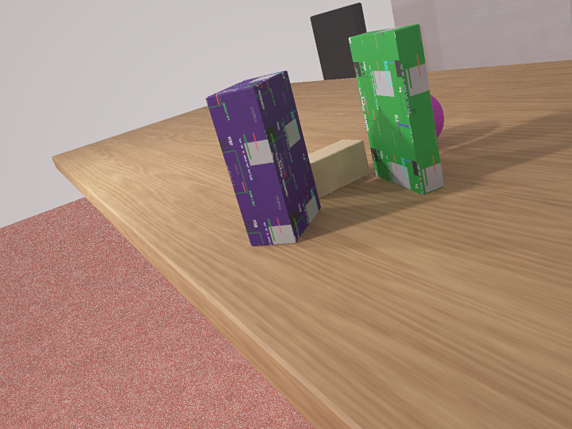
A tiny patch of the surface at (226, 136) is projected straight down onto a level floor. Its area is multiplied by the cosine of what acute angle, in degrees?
90
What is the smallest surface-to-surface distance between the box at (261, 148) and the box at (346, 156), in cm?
2.0
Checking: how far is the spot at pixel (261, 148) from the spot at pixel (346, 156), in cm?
12.5
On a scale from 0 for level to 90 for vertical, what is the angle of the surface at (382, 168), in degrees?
90
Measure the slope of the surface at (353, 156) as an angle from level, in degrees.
90
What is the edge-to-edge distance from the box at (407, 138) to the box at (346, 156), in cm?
1.1
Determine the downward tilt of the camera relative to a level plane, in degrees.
20
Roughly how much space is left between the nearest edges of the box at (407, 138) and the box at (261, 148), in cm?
6.5
